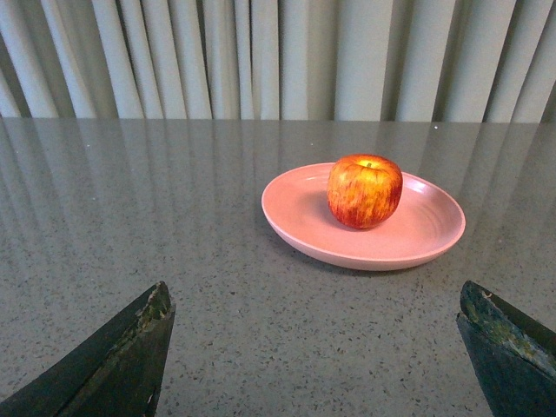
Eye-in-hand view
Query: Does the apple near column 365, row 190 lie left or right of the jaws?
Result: Right
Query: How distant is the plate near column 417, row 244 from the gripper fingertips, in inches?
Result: 9.6 in
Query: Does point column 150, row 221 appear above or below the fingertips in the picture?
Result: Above
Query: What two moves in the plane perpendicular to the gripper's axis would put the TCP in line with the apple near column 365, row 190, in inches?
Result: 2.7 in to the right, then 2.5 in down
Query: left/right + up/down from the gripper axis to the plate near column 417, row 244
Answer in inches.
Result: 4.7 in to the right, then 4.5 in down
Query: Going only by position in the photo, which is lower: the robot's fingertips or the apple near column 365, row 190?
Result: The robot's fingertips
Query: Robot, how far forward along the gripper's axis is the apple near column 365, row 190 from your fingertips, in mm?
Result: 193 mm
